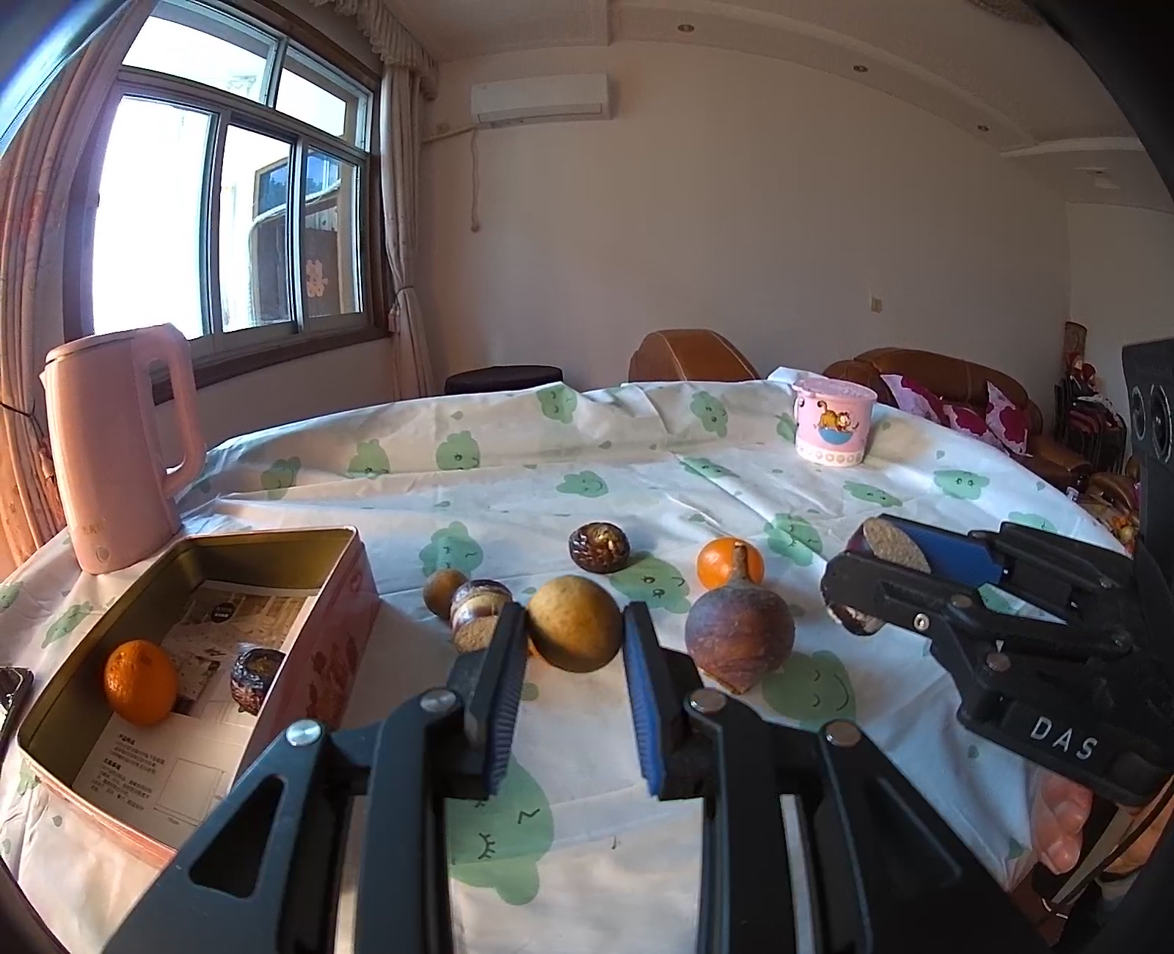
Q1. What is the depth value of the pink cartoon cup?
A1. 0.415 meters.

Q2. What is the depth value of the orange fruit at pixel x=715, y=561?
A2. 0.236 meters.

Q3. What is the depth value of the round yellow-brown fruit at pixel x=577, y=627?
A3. 0.108 meters.

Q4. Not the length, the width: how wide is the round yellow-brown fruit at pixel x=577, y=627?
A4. 0.023 meters.

